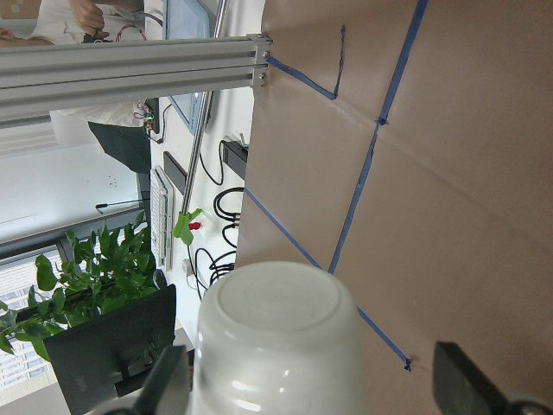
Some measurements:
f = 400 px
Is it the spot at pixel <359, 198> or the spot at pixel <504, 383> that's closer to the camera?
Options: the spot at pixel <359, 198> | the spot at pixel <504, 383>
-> the spot at pixel <504, 383>
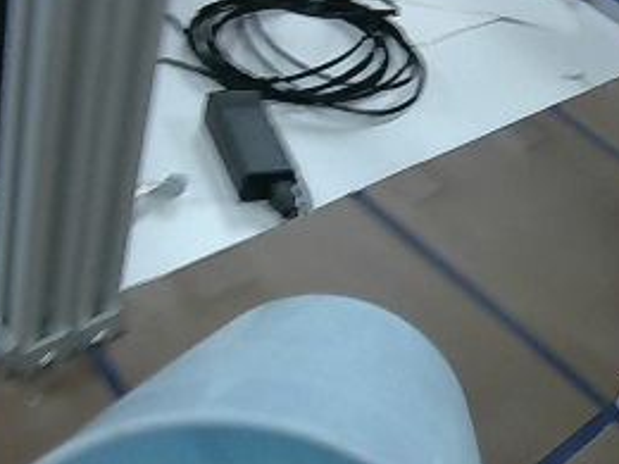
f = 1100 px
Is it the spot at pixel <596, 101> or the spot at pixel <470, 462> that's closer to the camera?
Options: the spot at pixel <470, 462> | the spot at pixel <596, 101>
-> the spot at pixel <470, 462>
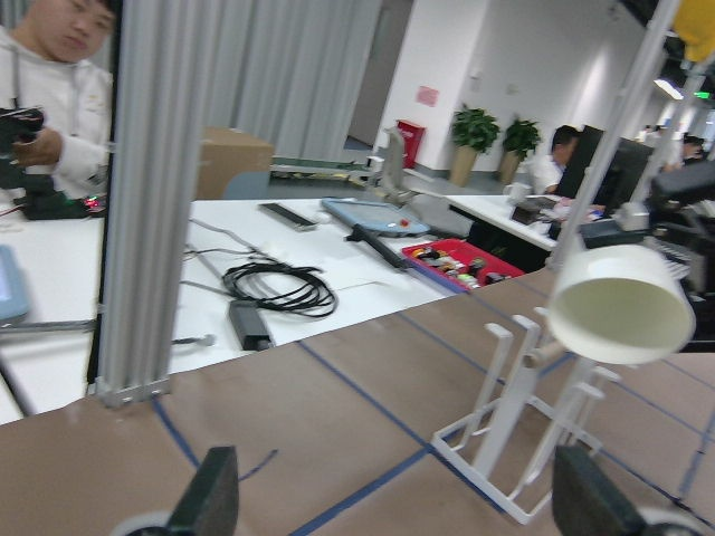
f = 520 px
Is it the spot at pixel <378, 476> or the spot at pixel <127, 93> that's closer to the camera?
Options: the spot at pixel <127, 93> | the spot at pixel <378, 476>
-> the spot at pixel <127, 93>
